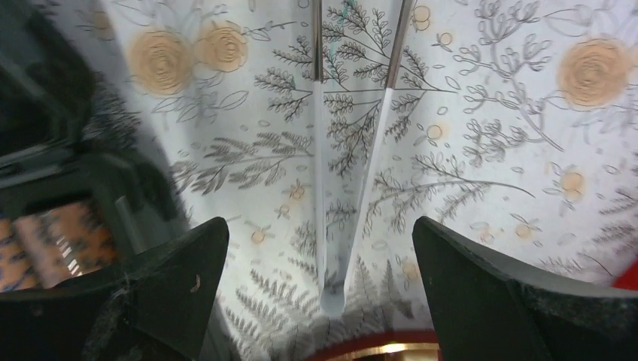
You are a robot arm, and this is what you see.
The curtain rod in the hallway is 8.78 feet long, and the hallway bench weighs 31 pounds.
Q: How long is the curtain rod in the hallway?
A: The curtain rod in the hallway is 8.78 feet long.
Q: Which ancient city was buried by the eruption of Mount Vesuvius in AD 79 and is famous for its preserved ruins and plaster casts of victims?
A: The city was Pompeii.
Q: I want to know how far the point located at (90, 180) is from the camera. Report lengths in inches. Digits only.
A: 6.5
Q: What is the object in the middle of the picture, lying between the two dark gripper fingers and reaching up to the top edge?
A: It is a tong-like object with two long thin arms that meet at a rounded end.
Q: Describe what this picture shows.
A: A gripper's two dark fingers are above a white surface with a floral and leaf pattern, where a thin two-armed tool lies near a black object and a curved red-rimmed item.
